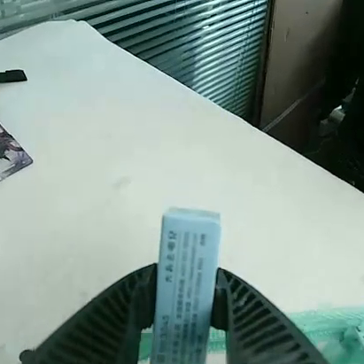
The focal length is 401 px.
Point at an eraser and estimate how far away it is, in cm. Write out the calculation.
Location: (189, 293)
Edge pixels: (154, 312), (210, 318)
Size in the image = √((210 − 154)² + (318 − 312)²) = 56 px
Actual size ≈ 1.7 cm
Depth = focal length × actual size / size in the image = 401 × 1.7 / 56 = 12.2 cm
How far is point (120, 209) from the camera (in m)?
0.39
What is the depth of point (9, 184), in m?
0.40
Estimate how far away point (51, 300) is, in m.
0.32
